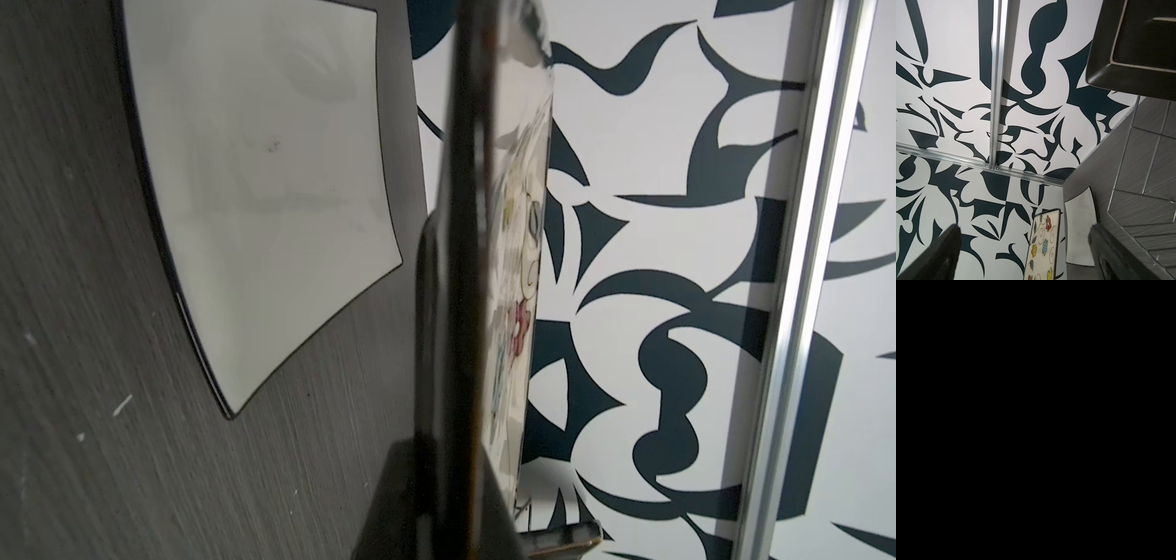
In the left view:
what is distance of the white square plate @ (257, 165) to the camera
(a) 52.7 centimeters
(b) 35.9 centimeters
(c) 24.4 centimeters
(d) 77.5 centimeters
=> (c) 24.4 centimeters
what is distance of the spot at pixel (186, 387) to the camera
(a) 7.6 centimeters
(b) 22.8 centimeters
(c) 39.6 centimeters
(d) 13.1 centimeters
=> (b) 22.8 centimeters
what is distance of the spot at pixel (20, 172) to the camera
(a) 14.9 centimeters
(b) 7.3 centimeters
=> (a) 14.9 centimeters
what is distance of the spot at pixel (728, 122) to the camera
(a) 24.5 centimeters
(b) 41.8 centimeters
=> (b) 41.8 centimeters
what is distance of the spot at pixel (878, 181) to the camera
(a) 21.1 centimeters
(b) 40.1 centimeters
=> (b) 40.1 centimeters
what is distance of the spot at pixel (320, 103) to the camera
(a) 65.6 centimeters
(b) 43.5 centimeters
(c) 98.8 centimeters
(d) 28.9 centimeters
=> (d) 28.9 centimeters
